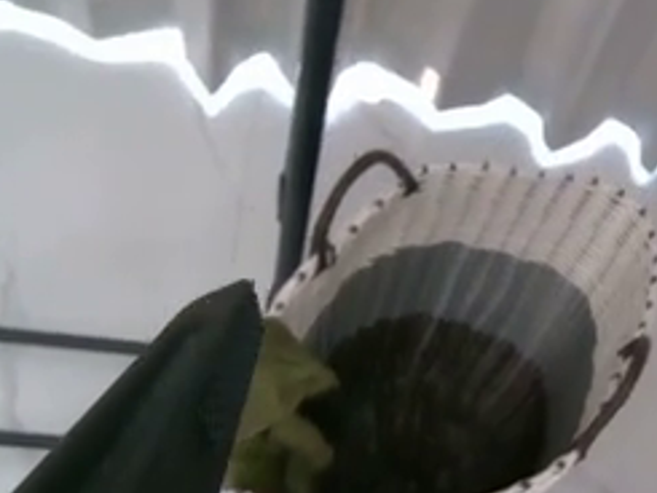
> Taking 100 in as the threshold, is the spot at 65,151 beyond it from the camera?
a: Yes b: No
b: No
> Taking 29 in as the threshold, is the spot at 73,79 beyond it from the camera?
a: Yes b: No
a: Yes
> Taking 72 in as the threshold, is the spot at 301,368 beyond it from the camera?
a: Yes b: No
b: No
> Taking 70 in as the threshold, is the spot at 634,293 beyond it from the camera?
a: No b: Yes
a: No
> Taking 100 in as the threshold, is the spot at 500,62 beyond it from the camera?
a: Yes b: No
b: No
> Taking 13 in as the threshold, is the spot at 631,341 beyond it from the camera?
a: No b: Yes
b: Yes
